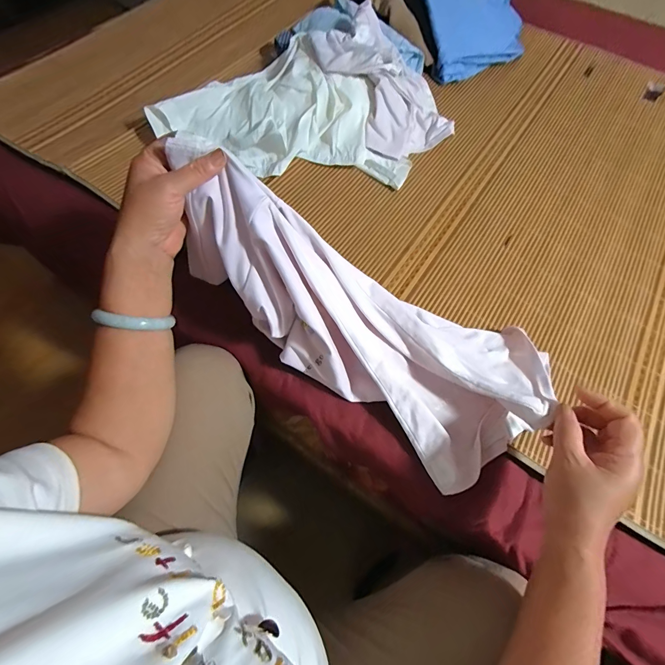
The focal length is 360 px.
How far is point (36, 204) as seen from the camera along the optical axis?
60.8 centimetres

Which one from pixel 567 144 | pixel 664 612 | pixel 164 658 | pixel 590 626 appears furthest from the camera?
pixel 567 144

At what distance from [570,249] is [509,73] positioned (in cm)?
48.0

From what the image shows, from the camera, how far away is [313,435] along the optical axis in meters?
0.559

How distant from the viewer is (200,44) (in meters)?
0.744

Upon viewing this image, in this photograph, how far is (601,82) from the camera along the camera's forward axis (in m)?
0.785

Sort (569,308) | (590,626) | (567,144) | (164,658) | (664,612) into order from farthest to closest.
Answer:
(567,144) → (569,308) → (664,612) → (590,626) → (164,658)

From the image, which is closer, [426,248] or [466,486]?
[466,486]

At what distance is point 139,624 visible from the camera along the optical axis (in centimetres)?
22.4

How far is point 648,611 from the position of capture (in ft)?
1.209

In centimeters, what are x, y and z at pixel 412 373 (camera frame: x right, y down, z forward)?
(9.9, 5.1, 44.1)

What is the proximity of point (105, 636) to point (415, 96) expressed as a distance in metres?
0.805

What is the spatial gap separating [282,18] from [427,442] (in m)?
0.977

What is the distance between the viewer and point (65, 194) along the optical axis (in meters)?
0.591

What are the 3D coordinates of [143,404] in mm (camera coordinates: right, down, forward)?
(-191, 73, 360)

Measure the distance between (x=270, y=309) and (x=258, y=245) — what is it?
0.238 ft

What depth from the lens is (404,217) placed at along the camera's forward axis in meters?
0.594

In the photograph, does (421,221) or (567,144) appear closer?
(421,221)

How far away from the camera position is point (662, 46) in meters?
0.940

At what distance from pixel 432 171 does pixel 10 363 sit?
111.5 centimetres

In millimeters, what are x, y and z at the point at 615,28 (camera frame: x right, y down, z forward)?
(759, -815, 954)

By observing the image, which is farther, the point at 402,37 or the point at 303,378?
the point at 402,37

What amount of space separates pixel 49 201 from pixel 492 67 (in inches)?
36.92
